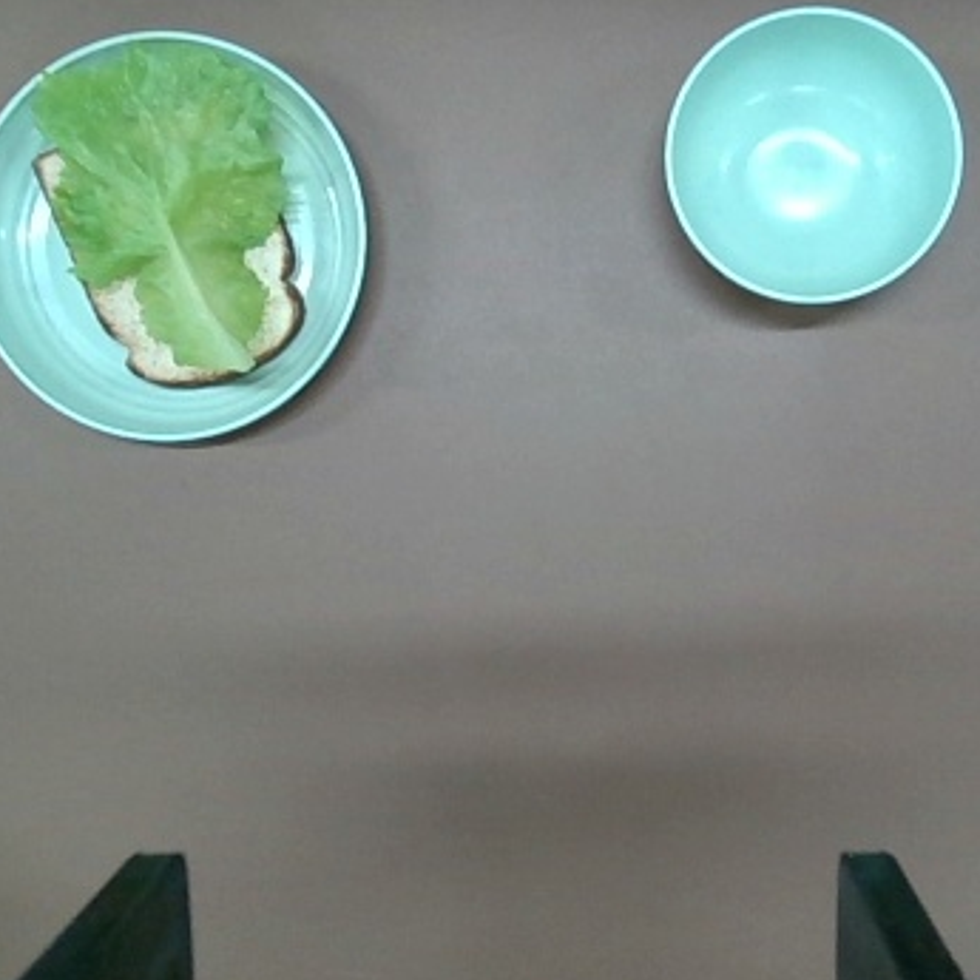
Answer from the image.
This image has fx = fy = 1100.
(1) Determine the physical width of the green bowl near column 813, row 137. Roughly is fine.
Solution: 13 cm
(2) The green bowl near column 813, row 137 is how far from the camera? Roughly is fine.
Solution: 53 cm
